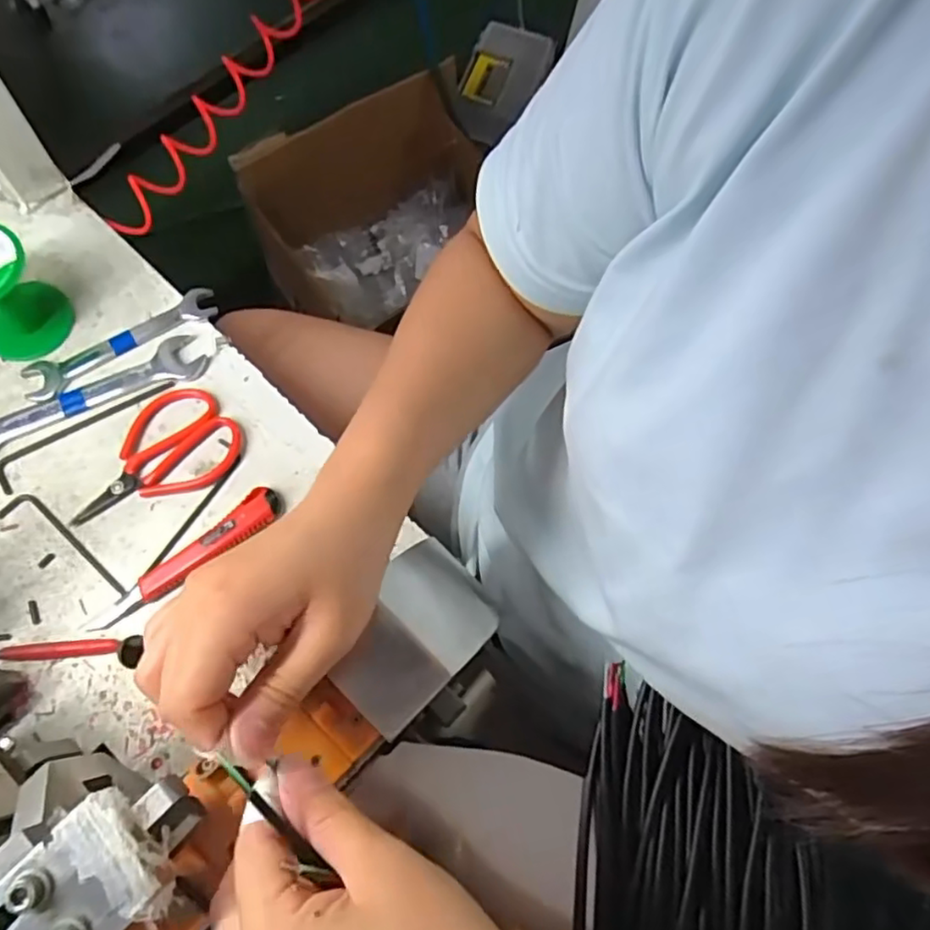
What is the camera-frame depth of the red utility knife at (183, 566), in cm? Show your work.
Edge pixels: (99, 631), (277, 494)
Physical size parallel to the image plane ≈ 15.6 cm
Size in pixels = √((277 - 99)² + (631 - 494)²) = 225 px
Focal length ≈ 640 px
Distance = focal length · physical size / size in pixels = 640 · 15.6 / 225 = 44.4 cm
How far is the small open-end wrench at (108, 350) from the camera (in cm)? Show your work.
Edge pixels: (32, 383), (215, 299)
Physical size parallel to the image plane ≈ 15.5 cm
Size in pixels = √((215 - 32)² + (383 - 299)²) = 201 px
Distance = focal length · physical size / size in pixels = 640 · 15.5 / 201 = 49.4 cm
